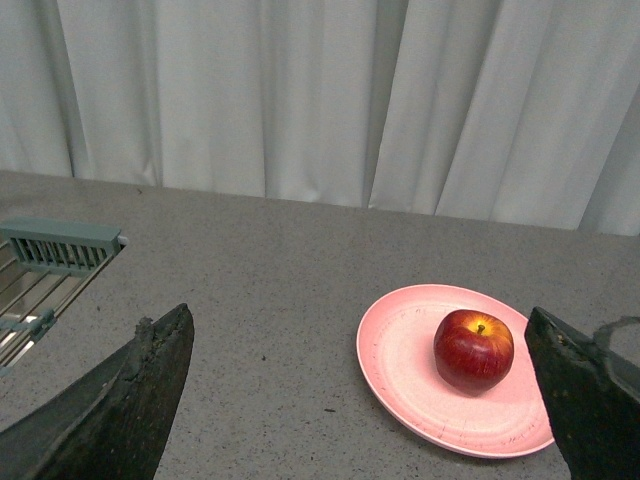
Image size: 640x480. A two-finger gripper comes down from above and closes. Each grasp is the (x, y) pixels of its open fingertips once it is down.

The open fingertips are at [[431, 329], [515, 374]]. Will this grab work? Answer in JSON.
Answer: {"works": true}

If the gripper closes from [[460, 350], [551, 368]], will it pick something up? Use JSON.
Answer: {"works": false, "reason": "finger_hits_object"}

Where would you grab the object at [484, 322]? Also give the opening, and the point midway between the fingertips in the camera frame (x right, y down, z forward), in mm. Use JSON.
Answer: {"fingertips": [[429, 333], [516, 371]], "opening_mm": 90, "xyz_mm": [156, 108, 408]}

